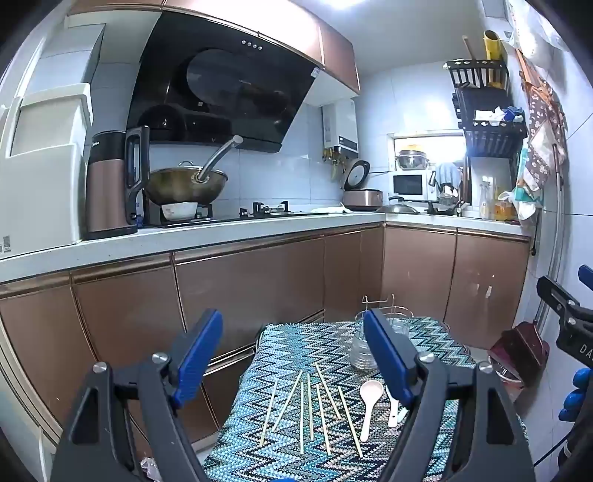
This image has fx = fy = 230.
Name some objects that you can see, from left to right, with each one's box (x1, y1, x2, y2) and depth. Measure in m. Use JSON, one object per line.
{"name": "brown electric kettle", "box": [85, 126, 149, 240], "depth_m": 0.387}
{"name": "black range hood", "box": [127, 12, 316, 152], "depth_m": 0.631}
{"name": "black gas stove", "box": [146, 201, 327, 228], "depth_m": 1.007}
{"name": "white water heater", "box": [322, 99, 358, 159], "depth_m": 1.555}
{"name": "rice cooker", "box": [342, 160, 383, 211], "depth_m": 1.682}
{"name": "white microwave", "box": [391, 169, 438, 201], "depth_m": 1.522}

